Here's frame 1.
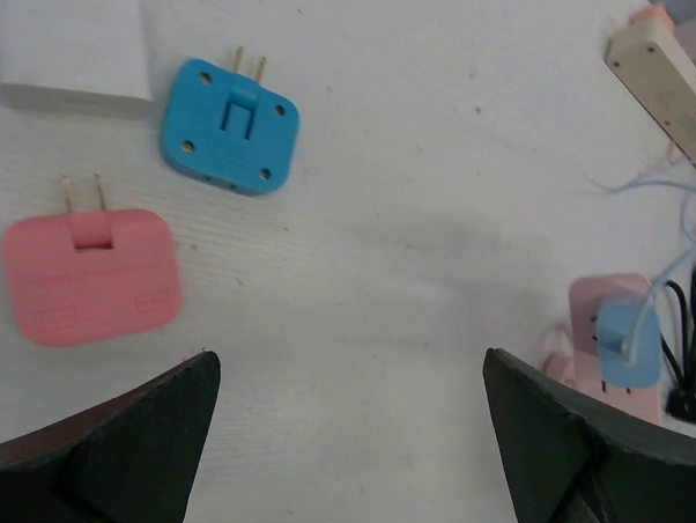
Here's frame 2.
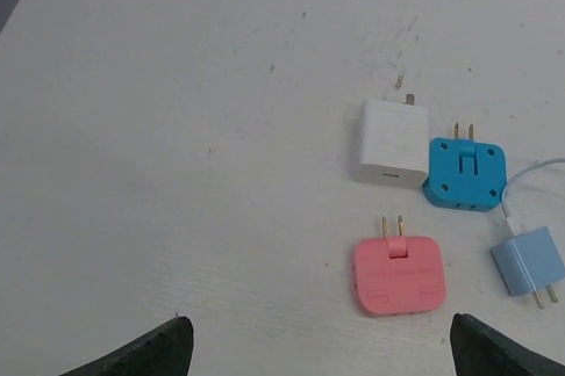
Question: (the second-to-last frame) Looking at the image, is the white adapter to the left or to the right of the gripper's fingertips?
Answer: Left

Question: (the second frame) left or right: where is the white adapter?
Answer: Right

